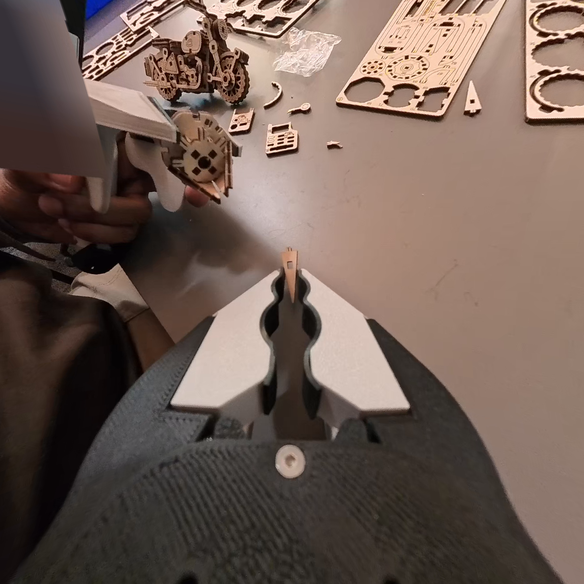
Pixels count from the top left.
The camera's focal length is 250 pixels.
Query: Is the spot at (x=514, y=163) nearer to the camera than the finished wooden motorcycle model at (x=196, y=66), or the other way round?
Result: spot at (x=514, y=163)
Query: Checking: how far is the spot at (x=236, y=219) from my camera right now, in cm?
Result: 19.8
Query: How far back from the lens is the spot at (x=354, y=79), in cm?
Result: 22.1
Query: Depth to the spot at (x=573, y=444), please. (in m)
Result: 0.108
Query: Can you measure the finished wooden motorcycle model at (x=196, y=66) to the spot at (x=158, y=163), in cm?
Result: 16.6
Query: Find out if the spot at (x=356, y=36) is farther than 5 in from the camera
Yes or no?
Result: Yes.
